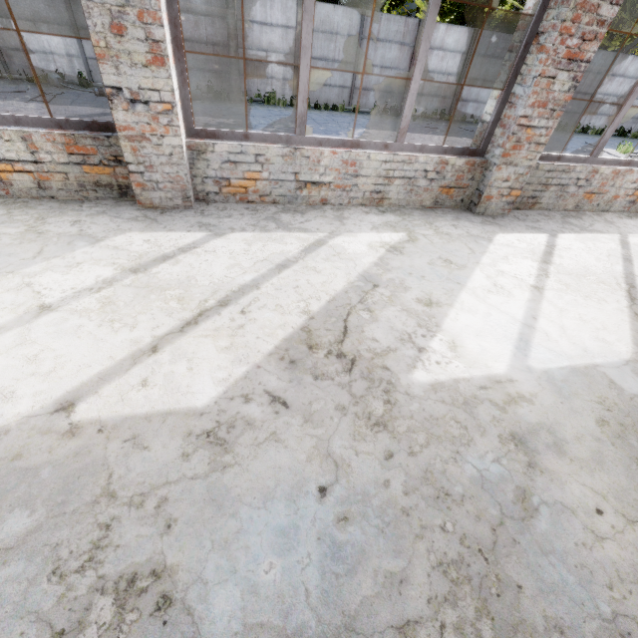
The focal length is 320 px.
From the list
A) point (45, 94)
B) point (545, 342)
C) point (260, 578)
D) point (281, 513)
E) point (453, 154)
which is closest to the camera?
point (260, 578)

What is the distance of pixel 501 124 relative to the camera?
4.12 metres

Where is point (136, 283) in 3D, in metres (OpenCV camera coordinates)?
(-1.56, -0.30, 2.73)

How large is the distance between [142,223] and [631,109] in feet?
95.9

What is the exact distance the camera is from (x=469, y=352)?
2.56 metres

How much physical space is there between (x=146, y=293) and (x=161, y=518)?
5.80 ft

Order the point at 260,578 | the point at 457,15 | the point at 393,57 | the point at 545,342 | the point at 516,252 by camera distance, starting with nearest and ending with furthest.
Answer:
the point at 260,578 < the point at 545,342 < the point at 516,252 < the point at 393,57 < the point at 457,15

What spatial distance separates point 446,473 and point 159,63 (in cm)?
401

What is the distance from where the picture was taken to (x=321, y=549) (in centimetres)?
149

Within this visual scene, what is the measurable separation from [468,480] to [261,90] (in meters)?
18.4

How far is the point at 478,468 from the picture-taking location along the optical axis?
186 cm

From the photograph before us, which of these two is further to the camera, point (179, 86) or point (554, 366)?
point (179, 86)

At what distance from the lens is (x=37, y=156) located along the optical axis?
3.34m

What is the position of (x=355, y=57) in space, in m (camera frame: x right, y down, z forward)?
(1.73, -12.45, 15.17)

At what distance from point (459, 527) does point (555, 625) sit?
0.48 meters

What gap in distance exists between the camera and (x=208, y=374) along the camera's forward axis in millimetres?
2131

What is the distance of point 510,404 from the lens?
2229 mm

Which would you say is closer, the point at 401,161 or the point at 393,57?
the point at 401,161

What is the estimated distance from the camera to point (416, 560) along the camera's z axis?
1496 mm

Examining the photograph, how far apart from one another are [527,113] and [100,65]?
459cm

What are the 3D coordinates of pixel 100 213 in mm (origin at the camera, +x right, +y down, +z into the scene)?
(-2416, -1161, 3521)

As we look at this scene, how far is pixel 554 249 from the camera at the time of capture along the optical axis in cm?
414

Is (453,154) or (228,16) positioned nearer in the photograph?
(453,154)
